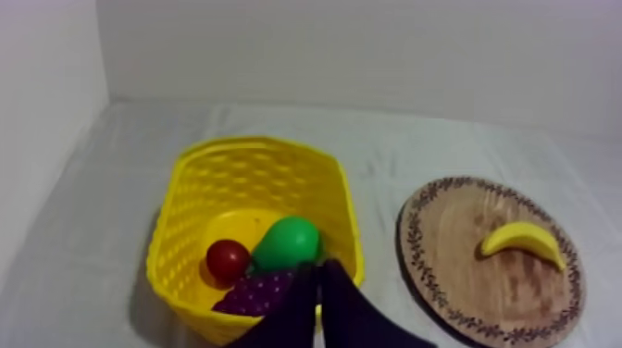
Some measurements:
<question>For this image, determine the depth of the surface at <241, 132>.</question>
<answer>59.5 centimeters</answer>
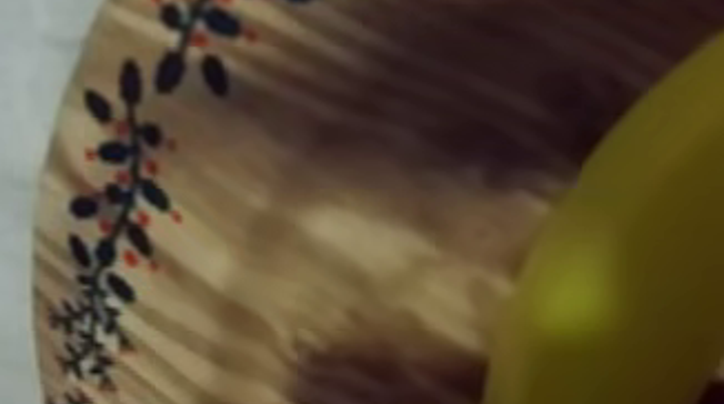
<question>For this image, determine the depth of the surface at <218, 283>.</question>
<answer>21.1 centimeters</answer>
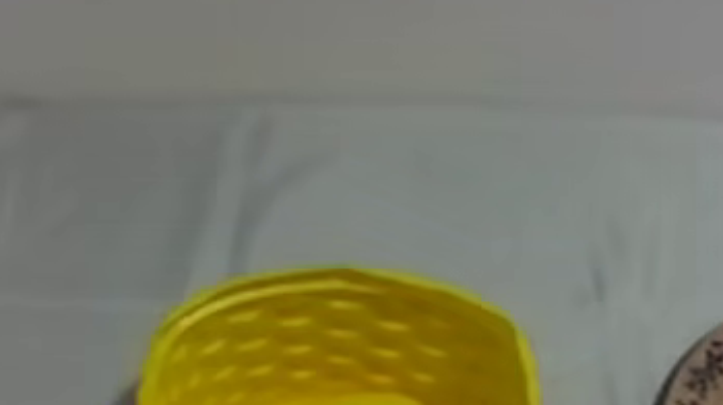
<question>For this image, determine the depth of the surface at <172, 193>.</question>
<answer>57.9 centimeters</answer>
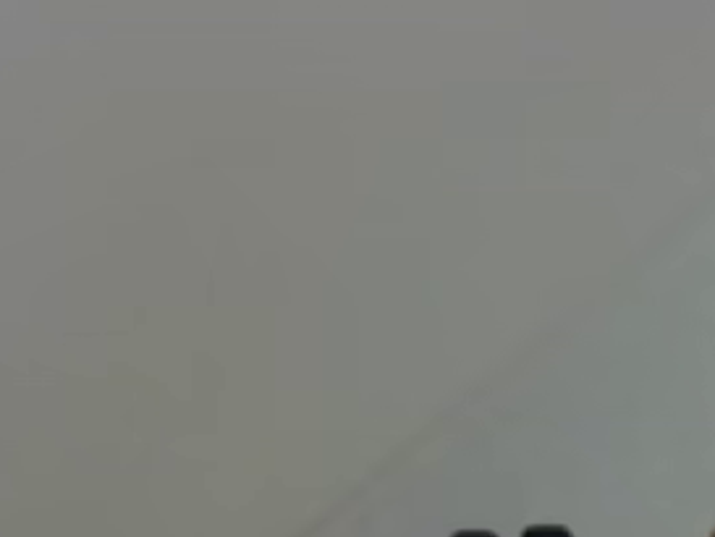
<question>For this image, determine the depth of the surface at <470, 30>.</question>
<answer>56.5 centimeters</answer>
